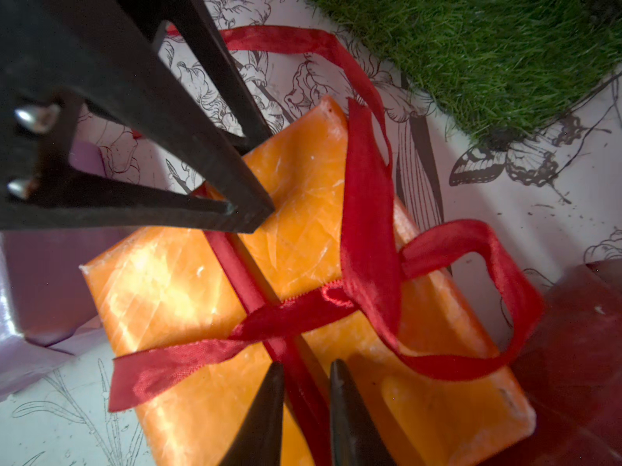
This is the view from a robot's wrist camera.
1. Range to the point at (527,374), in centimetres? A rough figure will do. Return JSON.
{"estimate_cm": 11}
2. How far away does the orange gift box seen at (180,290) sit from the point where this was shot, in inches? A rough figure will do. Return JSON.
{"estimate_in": 4}
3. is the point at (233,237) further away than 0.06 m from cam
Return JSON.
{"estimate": true}
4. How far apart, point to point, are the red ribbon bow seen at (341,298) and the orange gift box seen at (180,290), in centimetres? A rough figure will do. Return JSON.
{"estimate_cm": 7}
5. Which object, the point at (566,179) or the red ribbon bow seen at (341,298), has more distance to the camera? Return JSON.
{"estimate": "point at (566,179)"}
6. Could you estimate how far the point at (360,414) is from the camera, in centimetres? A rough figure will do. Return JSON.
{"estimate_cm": 7}
